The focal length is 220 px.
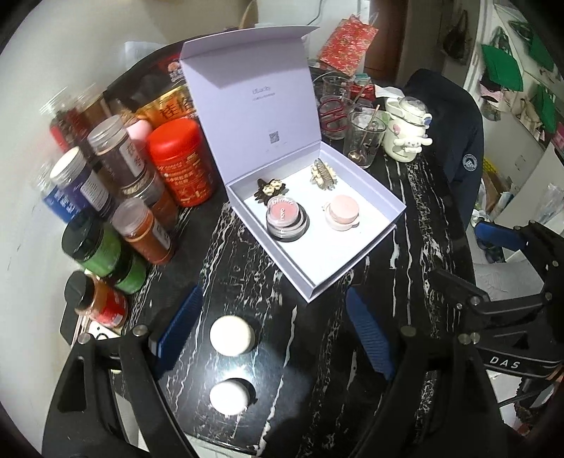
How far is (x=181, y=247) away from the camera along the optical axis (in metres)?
0.366

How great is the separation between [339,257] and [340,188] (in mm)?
157

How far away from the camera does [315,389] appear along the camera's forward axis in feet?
0.762

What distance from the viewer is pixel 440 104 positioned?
0.449 meters

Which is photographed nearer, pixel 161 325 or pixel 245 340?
pixel 161 325

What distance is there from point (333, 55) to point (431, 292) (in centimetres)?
83.2

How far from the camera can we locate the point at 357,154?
0.430 metres

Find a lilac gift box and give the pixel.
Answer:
(353, 262)

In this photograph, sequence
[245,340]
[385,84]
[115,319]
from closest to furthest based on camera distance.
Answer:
[245,340]
[115,319]
[385,84]

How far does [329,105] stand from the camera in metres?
0.430

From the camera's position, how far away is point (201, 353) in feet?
0.866

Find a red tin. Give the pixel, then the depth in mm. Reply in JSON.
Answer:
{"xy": [182, 166], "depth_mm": 327}

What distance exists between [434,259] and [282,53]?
469mm

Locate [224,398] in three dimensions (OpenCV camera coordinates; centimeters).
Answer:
(-6.3, 21.4, 19.9)

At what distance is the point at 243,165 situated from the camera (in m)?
0.361

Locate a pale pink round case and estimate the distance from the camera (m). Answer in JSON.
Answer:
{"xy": [342, 211], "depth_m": 0.345}

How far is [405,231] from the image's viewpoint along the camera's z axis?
1.201 feet

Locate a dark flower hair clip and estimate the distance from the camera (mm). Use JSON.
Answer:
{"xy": [270, 187], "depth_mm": 376}

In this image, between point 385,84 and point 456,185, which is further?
point 385,84

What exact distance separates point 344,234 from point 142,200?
33.4 centimetres

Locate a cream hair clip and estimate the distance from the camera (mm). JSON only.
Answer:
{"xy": [323, 174], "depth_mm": 401}

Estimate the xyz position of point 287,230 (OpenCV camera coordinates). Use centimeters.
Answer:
(1.9, 0.8, 34.2)

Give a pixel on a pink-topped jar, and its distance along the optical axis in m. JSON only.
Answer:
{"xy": [286, 218], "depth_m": 0.338}
